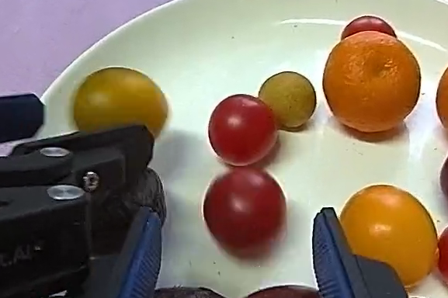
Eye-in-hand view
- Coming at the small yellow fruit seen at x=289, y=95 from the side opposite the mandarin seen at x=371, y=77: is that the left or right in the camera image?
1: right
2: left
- 2
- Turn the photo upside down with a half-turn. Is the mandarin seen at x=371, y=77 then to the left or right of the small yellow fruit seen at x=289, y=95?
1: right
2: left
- 2
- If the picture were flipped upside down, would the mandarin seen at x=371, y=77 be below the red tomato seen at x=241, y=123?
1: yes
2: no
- 1
